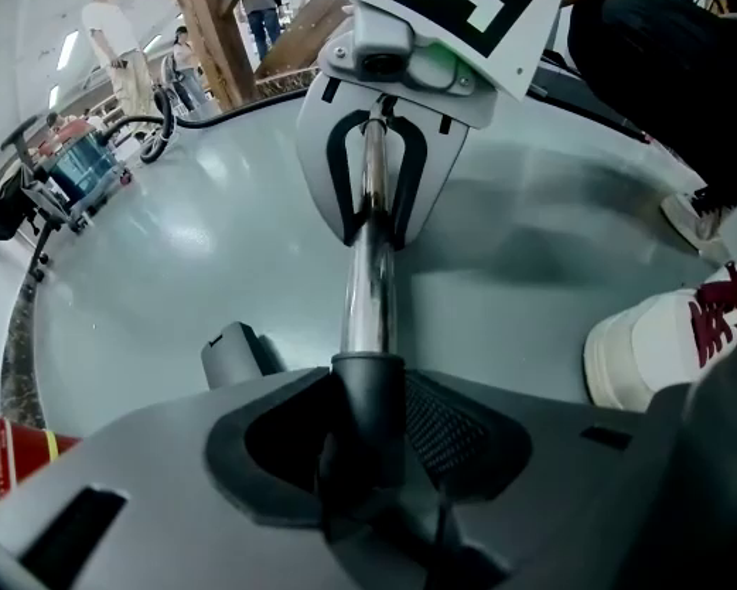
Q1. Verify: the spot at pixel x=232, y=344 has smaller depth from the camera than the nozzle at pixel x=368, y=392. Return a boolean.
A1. false

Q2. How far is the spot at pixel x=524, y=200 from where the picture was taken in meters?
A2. 0.218 metres

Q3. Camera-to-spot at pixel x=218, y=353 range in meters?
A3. 0.133 metres

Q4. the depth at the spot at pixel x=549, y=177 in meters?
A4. 0.237 metres

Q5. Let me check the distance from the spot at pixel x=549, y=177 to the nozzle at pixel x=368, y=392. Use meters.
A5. 0.379 metres

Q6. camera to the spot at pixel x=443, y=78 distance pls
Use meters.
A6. 0.075 metres

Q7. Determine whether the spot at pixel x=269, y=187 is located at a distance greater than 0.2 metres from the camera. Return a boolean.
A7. true

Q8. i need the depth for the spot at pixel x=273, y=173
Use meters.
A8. 0.311 metres

